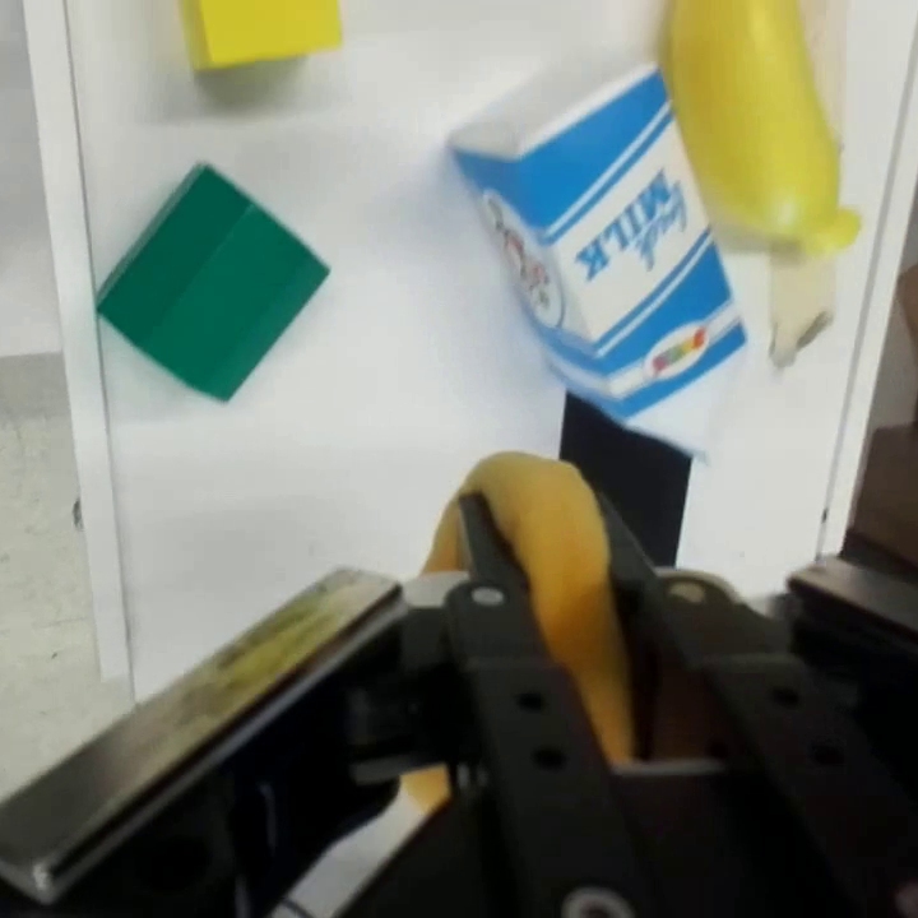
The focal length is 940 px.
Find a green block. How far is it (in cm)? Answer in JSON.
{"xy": [213, 284], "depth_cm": 19.8}
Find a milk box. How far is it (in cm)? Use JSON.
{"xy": [621, 249], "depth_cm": 22.1}
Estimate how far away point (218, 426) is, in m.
0.249
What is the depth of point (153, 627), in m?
0.262
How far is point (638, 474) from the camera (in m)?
0.297
